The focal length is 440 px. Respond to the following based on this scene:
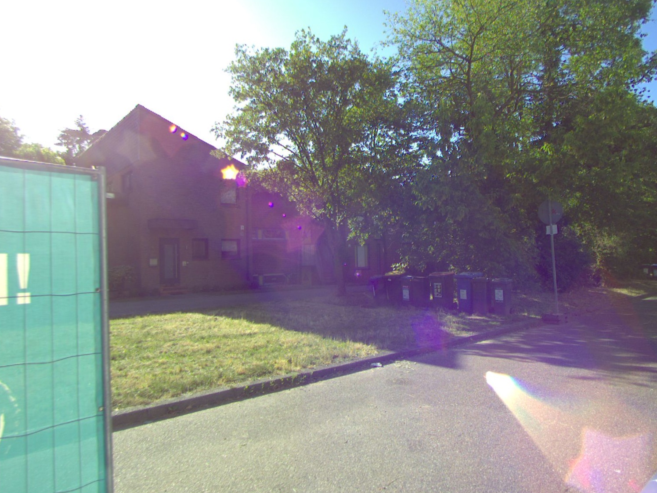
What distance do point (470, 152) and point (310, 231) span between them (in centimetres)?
2034

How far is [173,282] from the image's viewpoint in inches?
839

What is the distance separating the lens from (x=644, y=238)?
884 inches

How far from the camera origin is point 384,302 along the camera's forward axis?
539 inches

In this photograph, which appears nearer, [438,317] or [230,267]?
[438,317]

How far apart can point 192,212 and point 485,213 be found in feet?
51.8

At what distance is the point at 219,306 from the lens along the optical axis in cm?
1434

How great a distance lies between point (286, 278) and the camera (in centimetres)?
2841

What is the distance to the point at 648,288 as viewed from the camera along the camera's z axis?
1741 centimetres

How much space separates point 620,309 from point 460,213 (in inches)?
250

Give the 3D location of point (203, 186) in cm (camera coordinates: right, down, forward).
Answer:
(-646, -297, 2248)

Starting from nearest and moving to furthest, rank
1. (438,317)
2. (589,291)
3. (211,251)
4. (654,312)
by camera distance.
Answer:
(438,317), (654,312), (589,291), (211,251)

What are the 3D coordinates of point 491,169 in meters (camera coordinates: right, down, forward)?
(4.30, -1.95, 11.54)

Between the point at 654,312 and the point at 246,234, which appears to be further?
the point at 246,234

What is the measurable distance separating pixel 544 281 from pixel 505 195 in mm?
6912

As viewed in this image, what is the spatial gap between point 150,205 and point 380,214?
520 inches

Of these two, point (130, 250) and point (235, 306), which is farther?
point (130, 250)

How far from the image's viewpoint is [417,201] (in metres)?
9.96

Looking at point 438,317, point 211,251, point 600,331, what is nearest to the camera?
point 600,331

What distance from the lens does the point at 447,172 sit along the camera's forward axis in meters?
9.82

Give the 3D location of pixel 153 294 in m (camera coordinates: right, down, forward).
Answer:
(-8.06, 2.12, 20.08)

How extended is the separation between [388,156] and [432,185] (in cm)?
584

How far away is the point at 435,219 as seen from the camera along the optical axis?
1309 centimetres
